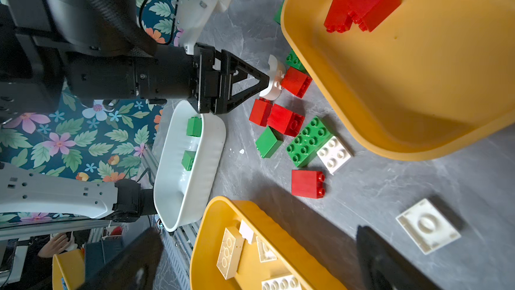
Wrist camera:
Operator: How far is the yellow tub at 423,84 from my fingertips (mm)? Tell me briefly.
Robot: About 216 millimetres from the yellow tub at 423,84.
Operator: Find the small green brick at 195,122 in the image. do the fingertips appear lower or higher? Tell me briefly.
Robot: The fingertips are lower in the image.
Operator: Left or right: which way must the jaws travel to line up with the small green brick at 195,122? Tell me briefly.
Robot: Left, that's it.
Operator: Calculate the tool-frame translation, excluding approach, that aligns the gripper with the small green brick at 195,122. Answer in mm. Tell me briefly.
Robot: Move 136 millimetres to the left and 121 millimetres down.
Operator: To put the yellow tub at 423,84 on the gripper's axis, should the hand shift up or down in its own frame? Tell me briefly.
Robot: Move up.
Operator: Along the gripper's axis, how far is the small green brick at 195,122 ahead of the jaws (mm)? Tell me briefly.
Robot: Something like 357 millimetres.
